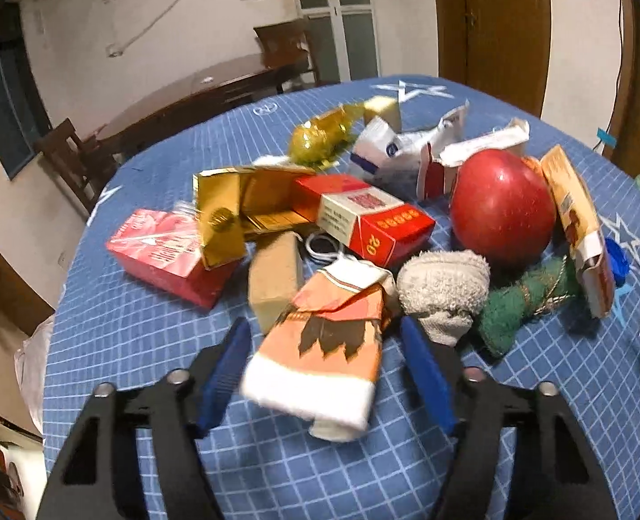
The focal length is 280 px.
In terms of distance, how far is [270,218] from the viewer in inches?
7.02

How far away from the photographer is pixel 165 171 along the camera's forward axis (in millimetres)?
365

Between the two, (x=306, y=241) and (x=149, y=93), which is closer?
(x=306, y=241)

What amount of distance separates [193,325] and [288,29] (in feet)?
7.136

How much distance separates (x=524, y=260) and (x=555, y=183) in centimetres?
8.7

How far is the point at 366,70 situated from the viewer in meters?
2.080

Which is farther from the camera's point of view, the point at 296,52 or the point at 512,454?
the point at 296,52

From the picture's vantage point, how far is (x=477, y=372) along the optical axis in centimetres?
7.0

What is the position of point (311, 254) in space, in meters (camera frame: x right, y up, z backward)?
(-0.005, 0.004, -0.185)

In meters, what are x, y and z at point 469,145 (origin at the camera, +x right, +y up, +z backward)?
(0.116, 0.090, -0.179)

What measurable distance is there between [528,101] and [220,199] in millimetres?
2125

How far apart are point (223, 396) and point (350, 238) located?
0.377 feet

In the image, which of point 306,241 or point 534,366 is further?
point 306,241

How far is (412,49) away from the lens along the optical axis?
1754 mm

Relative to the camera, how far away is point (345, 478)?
0.336ft

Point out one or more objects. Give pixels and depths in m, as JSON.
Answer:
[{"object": "blue checked tablecloth", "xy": [145, 330], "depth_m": 0.179}, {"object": "red apple", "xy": [501, 207], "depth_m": 0.128}, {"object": "green cloth", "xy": [522, 303], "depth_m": 0.123}, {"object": "grey sock", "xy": [445, 289], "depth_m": 0.117}, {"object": "gold foil wrapper", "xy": [320, 133], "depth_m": 0.264}, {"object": "gold box", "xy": [235, 200], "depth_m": 0.145}]

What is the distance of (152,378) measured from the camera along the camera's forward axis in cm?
15.2

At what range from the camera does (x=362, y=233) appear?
15.8cm
